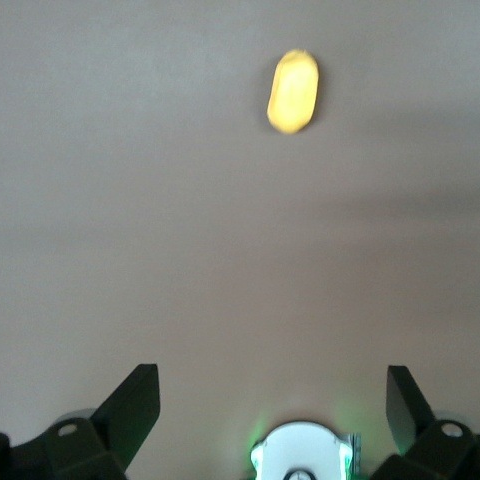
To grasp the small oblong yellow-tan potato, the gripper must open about fifty-two millimetres.
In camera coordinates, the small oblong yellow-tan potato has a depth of four hundred fifty millimetres.
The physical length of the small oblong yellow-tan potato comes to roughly ninety-five millimetres.
